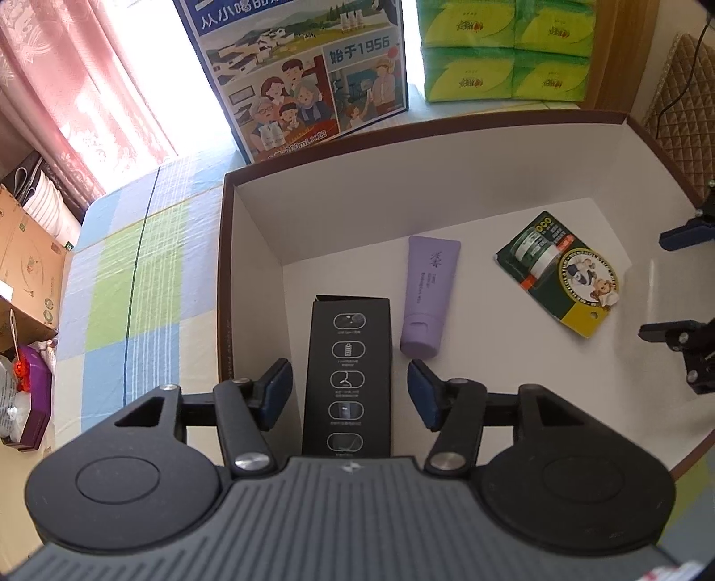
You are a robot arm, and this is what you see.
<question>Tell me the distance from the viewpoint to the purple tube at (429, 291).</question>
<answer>9.6 in.</answer>
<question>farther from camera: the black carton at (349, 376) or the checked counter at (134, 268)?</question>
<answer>The checked counter.</answer>
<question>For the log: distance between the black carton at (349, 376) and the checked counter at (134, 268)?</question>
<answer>12.4 in.</answer>
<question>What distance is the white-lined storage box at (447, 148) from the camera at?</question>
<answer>8.4 in.</answer>
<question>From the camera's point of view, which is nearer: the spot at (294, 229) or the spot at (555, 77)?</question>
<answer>The spot at (294, 229).</answer>
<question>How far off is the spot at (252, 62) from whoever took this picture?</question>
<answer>10.1 in.</answer>
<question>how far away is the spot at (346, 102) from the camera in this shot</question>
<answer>13.5 in.</answer>
